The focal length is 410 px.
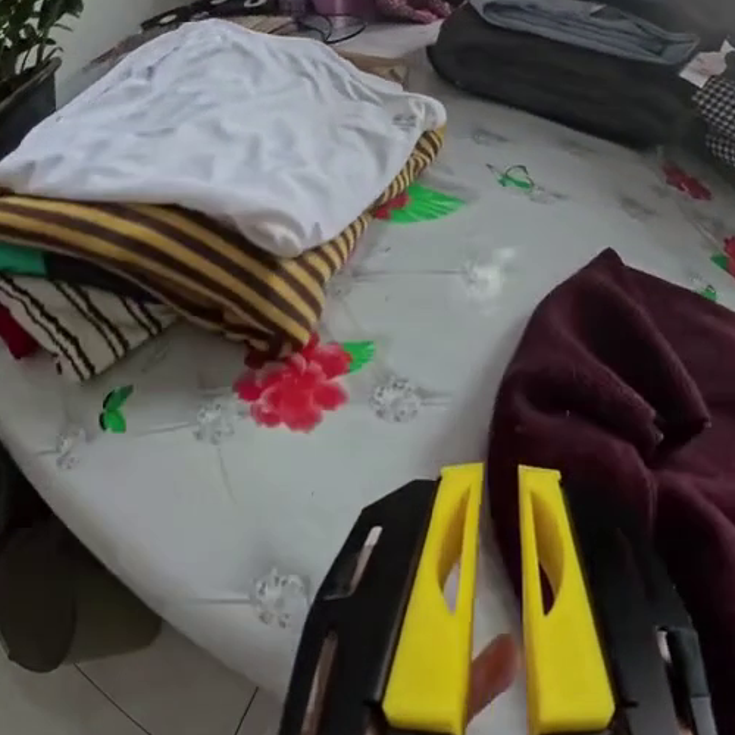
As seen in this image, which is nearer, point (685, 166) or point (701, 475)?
point (701, 475)

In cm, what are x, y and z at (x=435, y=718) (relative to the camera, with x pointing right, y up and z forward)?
(0.7, -5.4, 4.9)

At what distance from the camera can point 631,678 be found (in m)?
0.045

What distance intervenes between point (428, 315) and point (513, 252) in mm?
110

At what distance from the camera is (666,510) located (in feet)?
0.626

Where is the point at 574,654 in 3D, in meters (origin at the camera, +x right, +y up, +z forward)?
(0.033, -0.049, 0.053)

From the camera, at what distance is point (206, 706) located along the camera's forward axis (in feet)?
2.800

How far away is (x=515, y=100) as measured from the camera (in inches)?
19.95

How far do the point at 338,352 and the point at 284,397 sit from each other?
0.164 ft

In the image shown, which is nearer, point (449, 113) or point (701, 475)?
point (701, 475)

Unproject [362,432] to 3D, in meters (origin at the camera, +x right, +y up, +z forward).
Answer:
(-0.004, -0.042, 0.271)

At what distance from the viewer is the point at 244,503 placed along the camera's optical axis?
25.0 centimetres

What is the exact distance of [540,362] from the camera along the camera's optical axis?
9.73 inches

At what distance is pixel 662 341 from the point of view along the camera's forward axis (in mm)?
245

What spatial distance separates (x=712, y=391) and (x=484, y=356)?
196mm

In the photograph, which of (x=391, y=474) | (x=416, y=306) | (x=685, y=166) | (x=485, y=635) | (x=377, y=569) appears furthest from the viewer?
(x=685, y=166)

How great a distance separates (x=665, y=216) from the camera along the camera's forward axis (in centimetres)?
40.3

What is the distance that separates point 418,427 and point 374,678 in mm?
215

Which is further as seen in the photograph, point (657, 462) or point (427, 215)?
point (427, 215)

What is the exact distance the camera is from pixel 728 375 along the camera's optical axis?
0.871 feet

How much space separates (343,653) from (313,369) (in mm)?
242

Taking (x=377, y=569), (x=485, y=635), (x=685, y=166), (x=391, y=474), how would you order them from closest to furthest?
(x=377, y=569), (x=485, y=635), (x=391, y=474), (x=685, y=166)

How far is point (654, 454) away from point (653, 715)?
0.251 meters
